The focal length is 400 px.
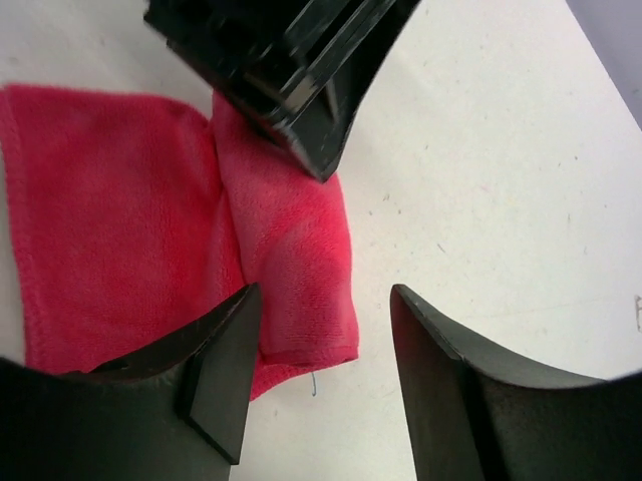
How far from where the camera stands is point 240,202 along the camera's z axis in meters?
0.18

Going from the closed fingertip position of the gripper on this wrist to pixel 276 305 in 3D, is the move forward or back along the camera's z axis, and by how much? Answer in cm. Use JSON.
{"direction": "forward", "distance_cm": 2.8}

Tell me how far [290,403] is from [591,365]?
34.5cm

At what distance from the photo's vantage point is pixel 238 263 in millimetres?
192

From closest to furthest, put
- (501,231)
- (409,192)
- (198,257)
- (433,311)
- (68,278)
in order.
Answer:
(433,311) < (68,278) < (198,257) < (409,192) < (501,231)

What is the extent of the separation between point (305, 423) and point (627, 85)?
24.80 inches

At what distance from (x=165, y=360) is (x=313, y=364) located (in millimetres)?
109

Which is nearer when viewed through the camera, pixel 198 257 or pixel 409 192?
pixel 198 257

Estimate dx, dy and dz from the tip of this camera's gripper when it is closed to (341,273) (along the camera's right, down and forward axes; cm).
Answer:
(0.7, -0.6, 3.0)

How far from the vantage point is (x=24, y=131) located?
160 mm

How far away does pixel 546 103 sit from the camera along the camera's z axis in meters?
0.43

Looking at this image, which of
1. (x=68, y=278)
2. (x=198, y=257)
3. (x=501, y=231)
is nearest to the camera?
(x=68, y=278)

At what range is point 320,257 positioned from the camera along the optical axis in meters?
0.17

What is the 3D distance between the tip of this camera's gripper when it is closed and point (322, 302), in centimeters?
2.5

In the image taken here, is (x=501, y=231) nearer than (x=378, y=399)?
No

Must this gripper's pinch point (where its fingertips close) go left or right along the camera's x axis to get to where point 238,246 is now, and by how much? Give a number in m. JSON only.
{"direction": "left", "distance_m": 0.043}

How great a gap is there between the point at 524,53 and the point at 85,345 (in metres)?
0.48

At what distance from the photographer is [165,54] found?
0.21 m

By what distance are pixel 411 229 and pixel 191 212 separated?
0.541 feet

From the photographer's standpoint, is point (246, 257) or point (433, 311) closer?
point (433, 311)

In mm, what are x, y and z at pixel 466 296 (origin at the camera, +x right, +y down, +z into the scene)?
(111, 40, 316)

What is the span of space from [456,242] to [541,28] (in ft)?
1.03

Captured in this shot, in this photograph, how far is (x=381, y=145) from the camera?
291 mm

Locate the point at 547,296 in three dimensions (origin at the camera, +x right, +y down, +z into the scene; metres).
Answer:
(0.210, 0.047, 0.377)

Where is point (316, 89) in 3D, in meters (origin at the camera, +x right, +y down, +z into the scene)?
(-0.004, -0.046, 0.116)

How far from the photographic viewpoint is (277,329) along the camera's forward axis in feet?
0.58

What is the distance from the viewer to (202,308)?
7.35 inches
